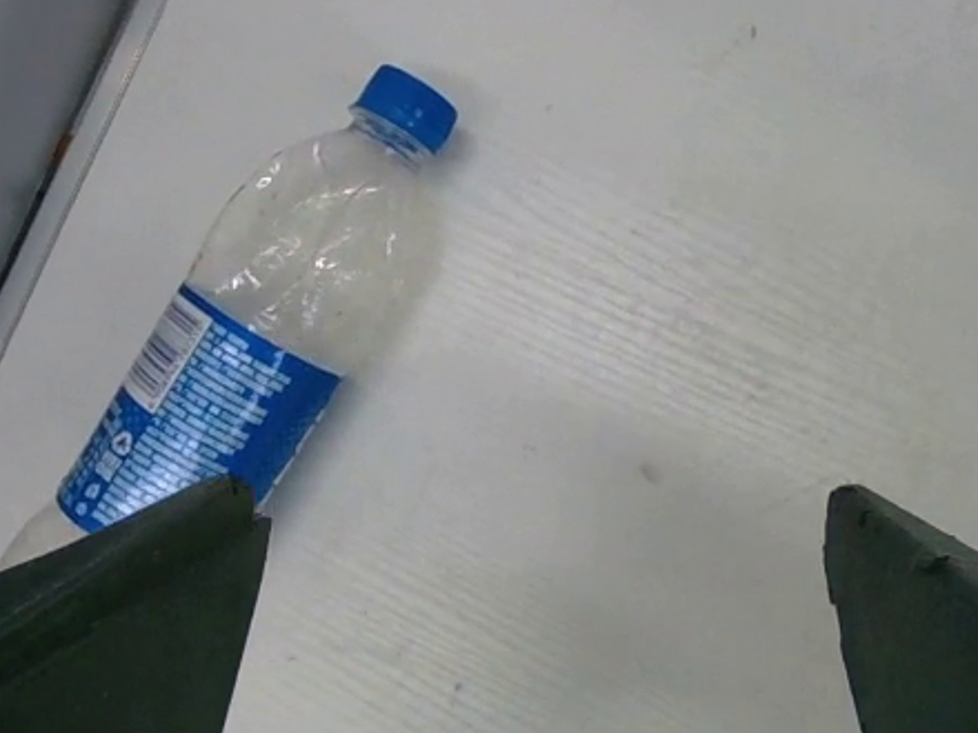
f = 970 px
<question>Can you tell me whether moving the gripper 7.2 centimeters forward would bring its fingertips beyond the bottle? Reply YES or NO.</question>
<answer>NO</answer>
<question>Say left or right: where is the bottle relative to the gripper in the picture?</question>
<answer>left</answer>
<question>Quick check: is the hand left or right of the label in the frame?</question>
<answer>right</answer>
<question>Take the bottle as the reference point: in the frame, is the label up or down from it?</question>
<answer>down</answer>
